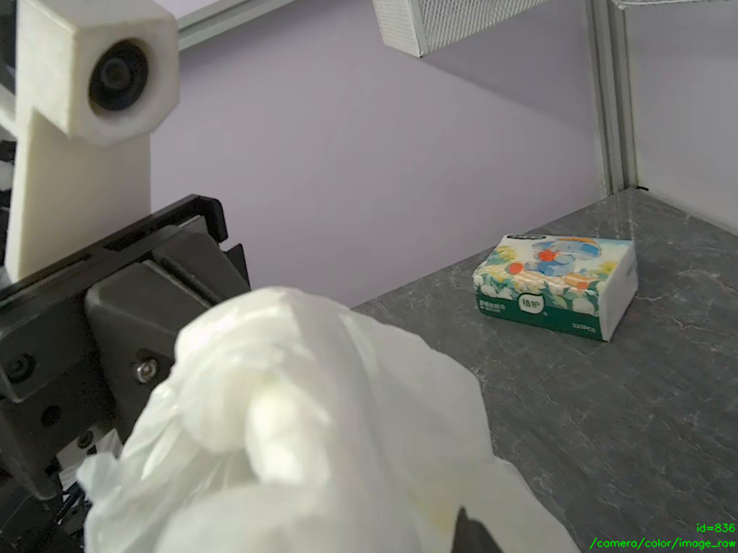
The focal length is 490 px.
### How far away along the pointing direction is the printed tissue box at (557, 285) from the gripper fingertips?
35.9 centimeters

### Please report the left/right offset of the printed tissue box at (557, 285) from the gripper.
21.4 centimeters right

